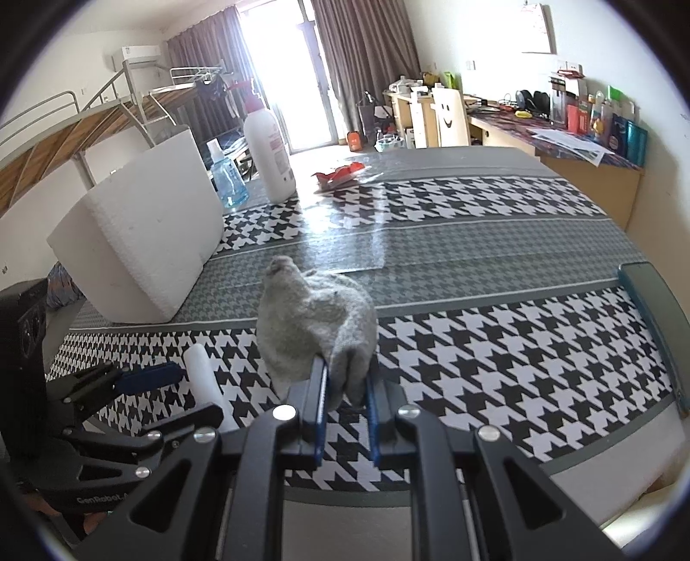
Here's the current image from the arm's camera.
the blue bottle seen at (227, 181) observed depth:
391 millimetres.
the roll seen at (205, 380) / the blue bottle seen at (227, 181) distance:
356 millimetres.
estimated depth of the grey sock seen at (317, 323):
125 millimetres.
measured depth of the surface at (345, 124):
3039 millimetres.
